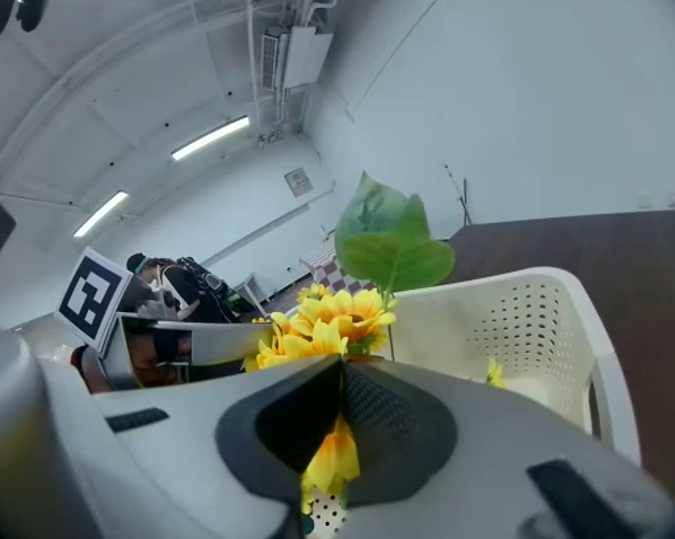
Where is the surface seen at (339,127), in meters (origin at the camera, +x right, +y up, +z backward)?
(0.020, 2.179, -2.617)

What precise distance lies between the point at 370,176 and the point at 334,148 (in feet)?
3.322

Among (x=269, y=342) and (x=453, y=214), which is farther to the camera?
(x=453, y=214)

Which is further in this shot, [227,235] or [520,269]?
[227,235]

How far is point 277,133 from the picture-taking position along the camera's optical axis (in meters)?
3.365

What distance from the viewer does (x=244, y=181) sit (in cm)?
355.2

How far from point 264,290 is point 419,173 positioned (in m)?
3.576

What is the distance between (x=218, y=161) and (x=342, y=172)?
245.8 centimetres

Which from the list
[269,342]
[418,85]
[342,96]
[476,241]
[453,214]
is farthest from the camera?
[342,96]

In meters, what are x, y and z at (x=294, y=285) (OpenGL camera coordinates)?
(-0.900, -0.337, -4.137)

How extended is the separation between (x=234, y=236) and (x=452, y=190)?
3.787 m

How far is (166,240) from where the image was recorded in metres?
3.289

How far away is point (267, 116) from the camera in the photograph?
2782 millimetres

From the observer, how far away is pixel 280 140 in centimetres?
359.0

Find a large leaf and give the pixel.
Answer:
[389,244]

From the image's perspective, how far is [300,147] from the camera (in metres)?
3.732

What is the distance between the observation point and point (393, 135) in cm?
190.6

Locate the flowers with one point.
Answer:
[321, 323]

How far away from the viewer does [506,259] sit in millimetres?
341
